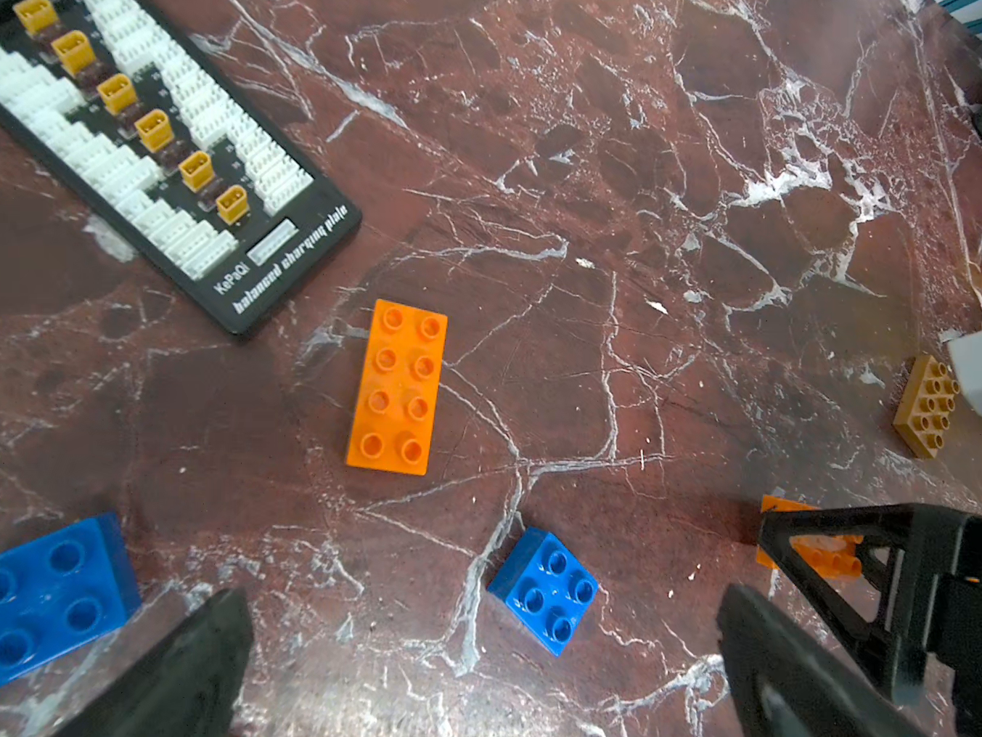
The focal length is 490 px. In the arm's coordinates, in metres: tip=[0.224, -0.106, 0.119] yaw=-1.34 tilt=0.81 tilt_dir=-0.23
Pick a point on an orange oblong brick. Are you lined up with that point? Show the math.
Orange oblong brick: at (397, 388)
Where the gripper would land if it went straight down: (365, 533)
Gap right in the picture ~ 0.008 m
Gap up in the picture ~ 0.053 m
Picture right, in the arm's axes = (cos(yaw), sin(yaw)) = (cos(-1.34), sin(-1.34)) = (0.229, -0.973)
Picture up, in the arm's axes = (-sin(yaw), cos(yaw)) = (0.973, 0.229)
Move = gap right * picture right + gap up * picture up = 0.008 * (0.229, -0.973) + 0.053 * (0.973, 0.229) = (0.053, 0.004) m
Target = tip + move = (0.224, -0.106) + (0.053, 0.004) = (0.277, -0.102) m
Distance to move = sqrt(0.053**2 + 0.004**2) = 0.053 m
Lined up (within 0.02 m)? 0.053 >= 0.02, so no
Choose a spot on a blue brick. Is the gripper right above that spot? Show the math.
Blue brick: at (47, 597)
Where the gripper would land if it went straight down: (365, 533)
Gap right in the picture ~ -0.093 m
Gap up in the picture ~ -0.009 m
Picture right, in the arm's axes = (cos(yaw), sin(yaw)) = (cos(-1.34), sin(-1.34)) = (0.229, -0.973)
Picture up, in the arm's axes = (-sin(yaw), cos(yaw)) = (0.973, 0.229)
Move = gap right * picture right + gap up * picture up = -0.093 * (0.229, -0.973) + (-0.009) * (0.973, 0.229) = (-0.030, 0.088) m
Target = tip + move = (0.224, -0.106) + (-0.030, 0.088) = (0.194, -0.018) m
Distance to move = sqrt((-0.030)**2 + 0.088**2) = 0.093 m
Lined up (within 0.02 m)? 0.093 >= 0.02, so no
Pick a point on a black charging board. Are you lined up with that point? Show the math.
Black charging board: at (120, 131)
Where the gripper would land if it went straight down: (365, 533)
Gap right in the picture ~ -0.095 m
Gap up in the picture ~ 0.132 m
Picture right, in the arm's axes = (cos(yaw), sin(yaw)) = (cos(-1.34), sin(-1.34)) = (0.229, -0.973)
Picture up, in the arm's axes = (-sin(yaw), cos(yaw)) = (0.973, 0.229)
Move = gap right * picture right + gap up * picture up = -0.095 * (0.229, -0.973) + 0.132 * (0.973, 0.229) = (0.107, 0.123) m
Target = tip + move = (0.224, -0.106) + (0.107, 0.123) = (0.331, 0.017) m
Distance to move = sqrt(0.107**2 + 0.123**2) = 0.163 m
Lined up (within 0.02 m)? 0.163 >= 0.02, so no
